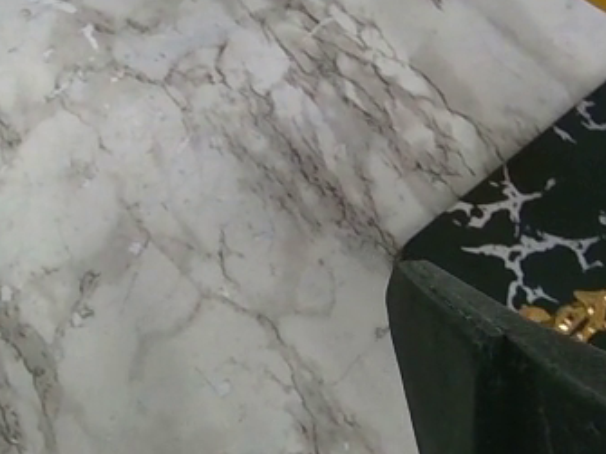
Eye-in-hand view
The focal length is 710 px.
* **larger camera distance point [391, 302] or point [530, 219]:** Point [530, 219]
* **larger camera distance point [523, 357] or point [165, 246]:** Point [165, 246]
* **range to point [227, 151]:** 38cm
* **point [243, 11] depth from viewpoint:** 41cm
